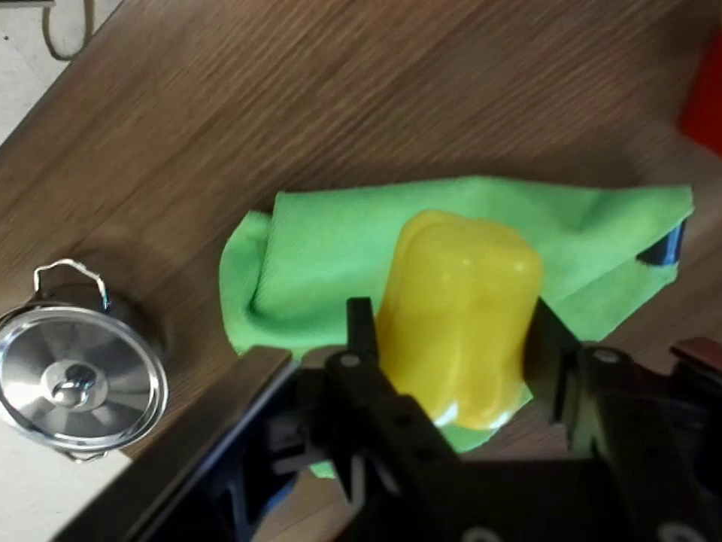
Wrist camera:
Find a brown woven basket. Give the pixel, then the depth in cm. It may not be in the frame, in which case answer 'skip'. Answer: skip
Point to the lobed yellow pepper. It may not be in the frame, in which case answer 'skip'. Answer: 459,305
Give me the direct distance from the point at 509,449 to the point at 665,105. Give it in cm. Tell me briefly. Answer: That's roughly 22 cm.
